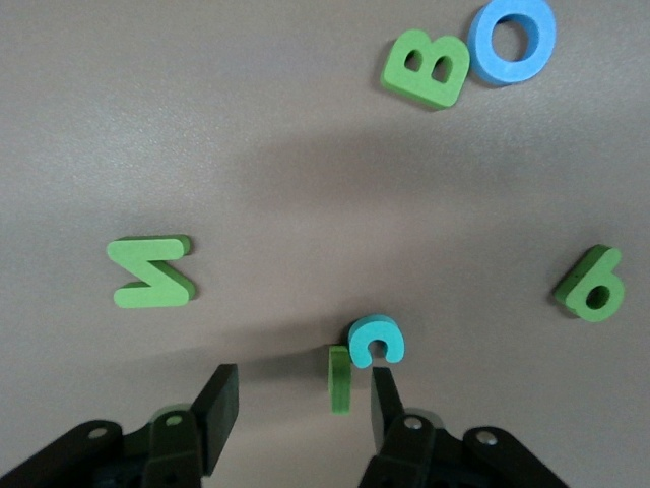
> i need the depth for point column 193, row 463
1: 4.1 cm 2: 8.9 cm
2
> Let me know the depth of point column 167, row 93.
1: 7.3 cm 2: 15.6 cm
2
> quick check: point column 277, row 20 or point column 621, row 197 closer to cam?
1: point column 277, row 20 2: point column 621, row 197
1
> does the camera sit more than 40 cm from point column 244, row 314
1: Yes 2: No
2
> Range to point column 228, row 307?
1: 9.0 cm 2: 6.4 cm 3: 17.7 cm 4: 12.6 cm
3
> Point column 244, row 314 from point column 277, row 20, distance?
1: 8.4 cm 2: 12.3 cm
2
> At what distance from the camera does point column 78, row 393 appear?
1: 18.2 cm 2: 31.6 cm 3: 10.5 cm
1
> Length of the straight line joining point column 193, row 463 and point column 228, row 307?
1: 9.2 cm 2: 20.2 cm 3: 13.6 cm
1
